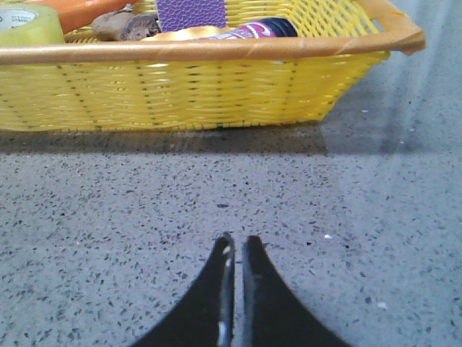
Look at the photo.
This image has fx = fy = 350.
- The yellow basket at (82, 84) sits toward which compass direction, west or east, if this photo was taken with the camera level and looking north?
- west
- Placing a thin print of this photo face up on a lightbox and looking down, which side would the yellow basket at (82, 84) appear on: right or left?
- left
- Would you disagree or agree with calling it a mistake to say the orange carrot at (76, 14) is right of the gripper from the camera's view?
- agree
